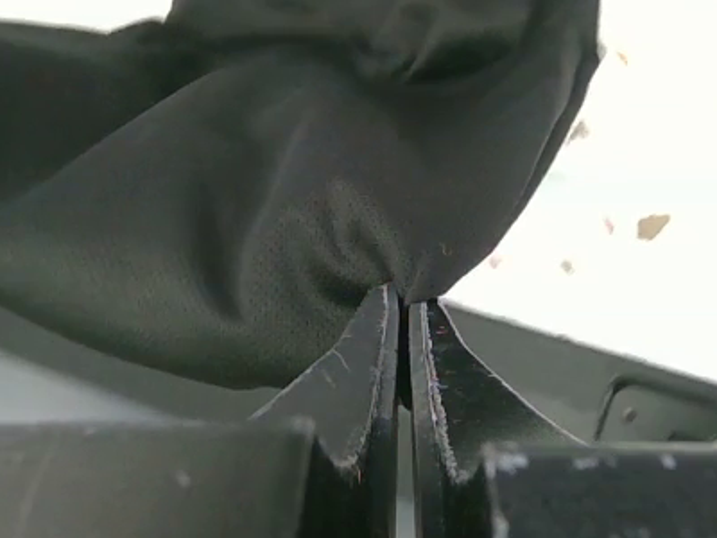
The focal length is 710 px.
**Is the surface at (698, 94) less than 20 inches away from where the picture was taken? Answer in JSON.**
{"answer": true}

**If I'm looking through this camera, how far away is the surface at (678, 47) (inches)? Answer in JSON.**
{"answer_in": 12}

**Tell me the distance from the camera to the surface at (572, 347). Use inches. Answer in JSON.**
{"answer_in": 13}

